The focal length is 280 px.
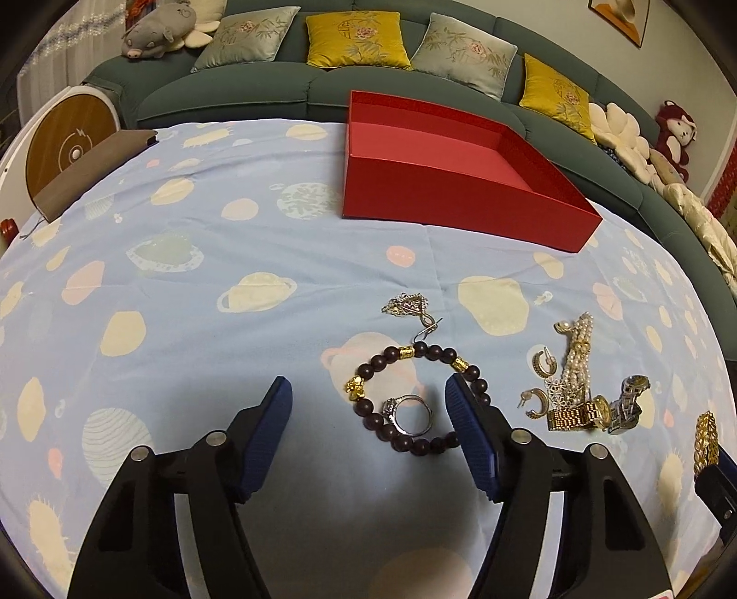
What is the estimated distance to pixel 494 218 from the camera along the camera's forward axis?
19.9cm

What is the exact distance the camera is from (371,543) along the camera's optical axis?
8.7 cm

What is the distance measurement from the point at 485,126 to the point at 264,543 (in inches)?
19.02

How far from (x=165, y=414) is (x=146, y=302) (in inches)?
2.89

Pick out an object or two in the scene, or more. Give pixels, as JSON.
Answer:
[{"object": "bead bracelet", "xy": [415, 399]}]

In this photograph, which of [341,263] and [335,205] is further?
[335,205]

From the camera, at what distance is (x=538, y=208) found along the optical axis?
0.189 m

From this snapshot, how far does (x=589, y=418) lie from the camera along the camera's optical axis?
0.121 meters

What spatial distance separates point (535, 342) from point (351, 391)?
119 millimetres

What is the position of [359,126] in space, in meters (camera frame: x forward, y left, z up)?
(0.323, 0.015, 0.244)

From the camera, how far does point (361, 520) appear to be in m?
0.093

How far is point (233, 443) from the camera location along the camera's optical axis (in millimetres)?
71

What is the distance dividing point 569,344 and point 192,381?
0.757 ft

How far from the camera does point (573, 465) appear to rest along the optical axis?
6.1 cm

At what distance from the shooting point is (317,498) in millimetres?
96

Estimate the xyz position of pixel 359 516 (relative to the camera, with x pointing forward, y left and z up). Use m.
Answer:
(0.094, 0.004, -0.084)

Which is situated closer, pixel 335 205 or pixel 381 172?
pixel 381 172
